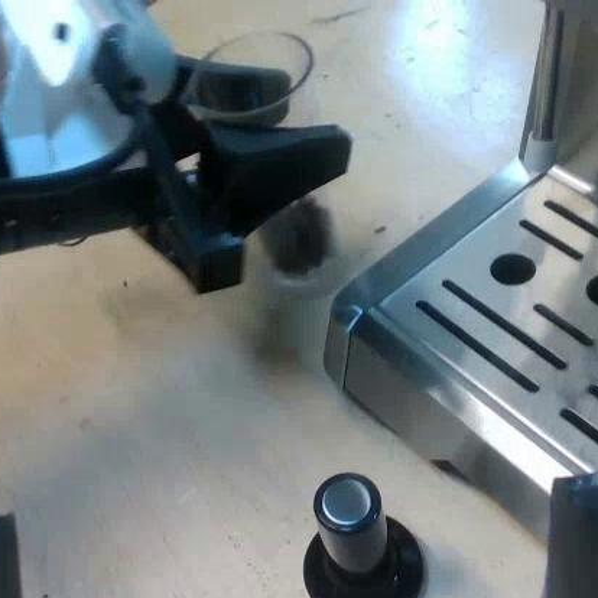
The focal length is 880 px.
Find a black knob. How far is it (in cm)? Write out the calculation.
Position in the image: (363, 562)
Endpoints: (308, 590), (397, 523)
Apparent size = sqrt((397 - 308)^2 + (590 - 523)^2) = 111 px
Physical size ≈ 4.7 cm
Depth = focal length * physical size / apparent size = 880 * 4.7 / 111 = 37.3 cm
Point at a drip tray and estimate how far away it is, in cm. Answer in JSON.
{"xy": [539, 354], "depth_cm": 35.7}
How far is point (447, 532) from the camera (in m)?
0.379
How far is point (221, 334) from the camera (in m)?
0.467
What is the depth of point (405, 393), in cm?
37.4
